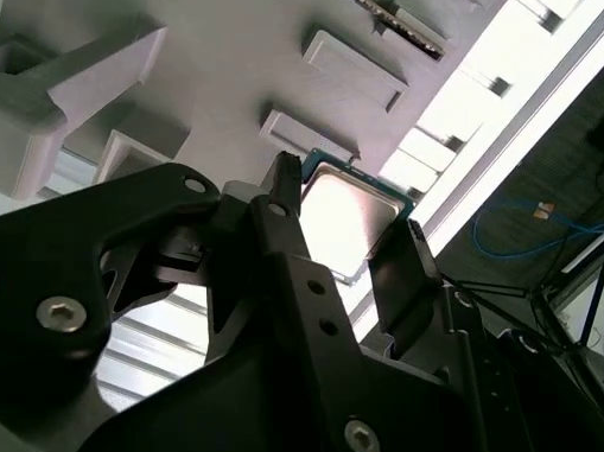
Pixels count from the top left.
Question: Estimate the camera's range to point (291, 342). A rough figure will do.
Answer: ~8 centimeters

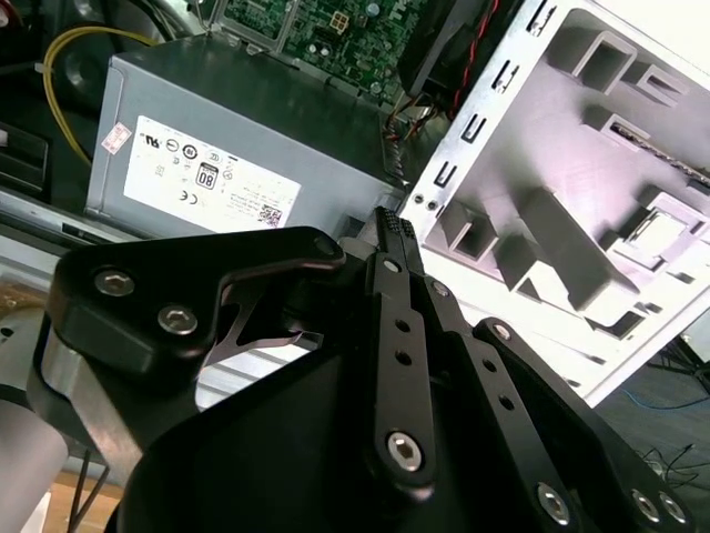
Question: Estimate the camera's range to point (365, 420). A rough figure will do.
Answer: ~7 centimeters

